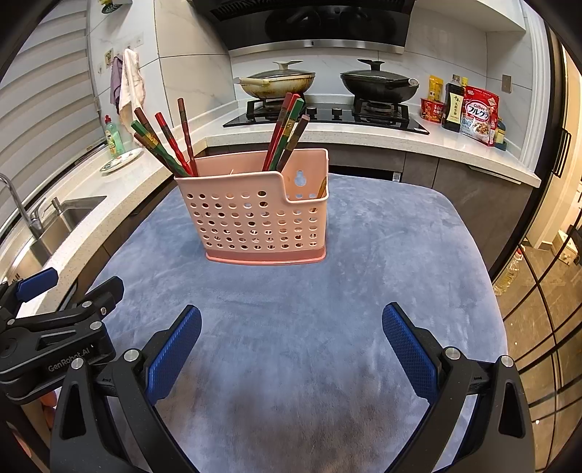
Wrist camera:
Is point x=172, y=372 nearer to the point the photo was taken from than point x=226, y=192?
yes
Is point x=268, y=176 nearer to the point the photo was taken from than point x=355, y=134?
yes
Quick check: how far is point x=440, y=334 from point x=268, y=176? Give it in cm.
approximately 27.8 cm
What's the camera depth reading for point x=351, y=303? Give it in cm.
approximately 27.0 cm
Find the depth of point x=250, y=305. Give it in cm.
approximately 27.7 cm
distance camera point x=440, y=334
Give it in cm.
approximately 22.1 cm
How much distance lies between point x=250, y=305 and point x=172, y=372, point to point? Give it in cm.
approximately 20.2 cm
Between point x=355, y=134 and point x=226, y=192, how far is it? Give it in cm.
approximately 51.1 cm
